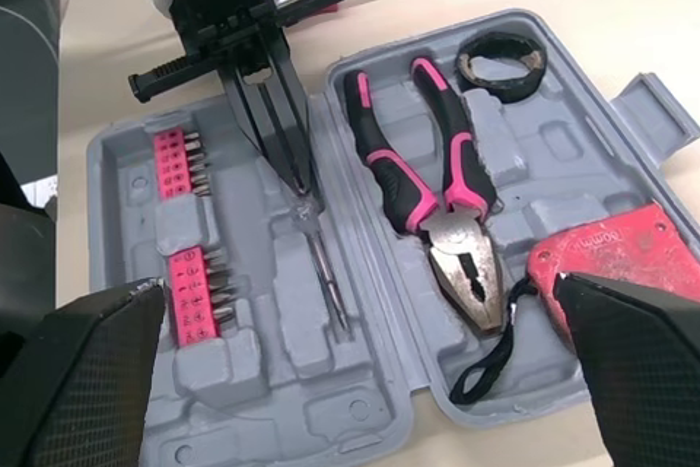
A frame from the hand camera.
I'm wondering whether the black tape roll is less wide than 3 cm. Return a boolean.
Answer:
False
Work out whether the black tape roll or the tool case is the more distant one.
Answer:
The black tape roll
